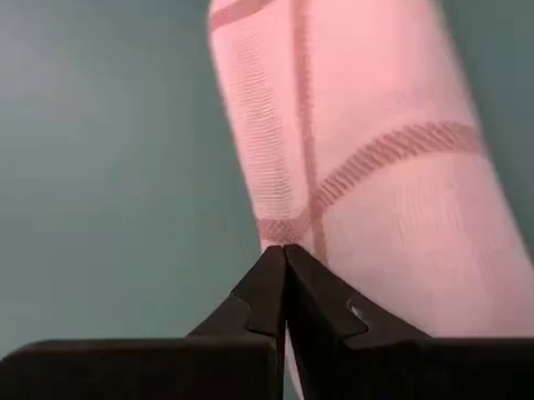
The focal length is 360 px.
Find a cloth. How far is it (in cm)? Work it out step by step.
Position in the image: (374, 188)
Edges: (251, 201), (481, 140)
Size in the image = √((481 − 251)² + (201 − 140)²) = 238 px
Actual size ≈ 7.4 cm
Depth = focal length × actual size ÷ size in the image = 360 × 7.4 ÷ 238 = 11.2 cm
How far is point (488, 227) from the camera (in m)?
0.102
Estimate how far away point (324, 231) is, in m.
0.112
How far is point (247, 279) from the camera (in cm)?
8.3
